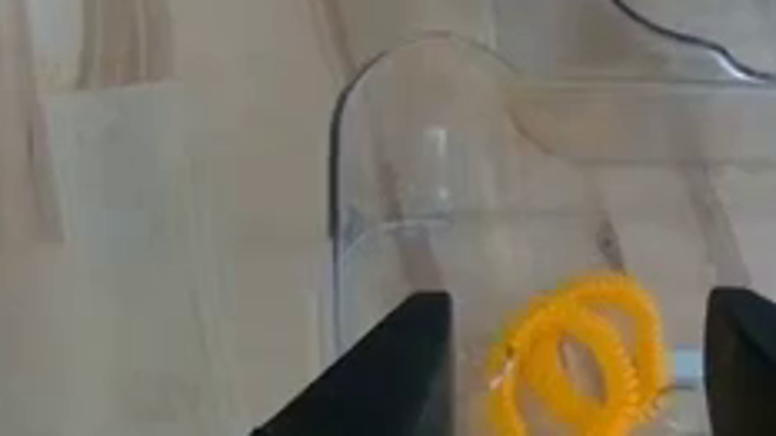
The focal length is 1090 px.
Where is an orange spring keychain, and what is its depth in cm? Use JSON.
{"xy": [574, 314], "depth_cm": 34.0}
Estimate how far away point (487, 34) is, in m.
0.393
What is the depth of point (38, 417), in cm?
30.7
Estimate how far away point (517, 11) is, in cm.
40.0
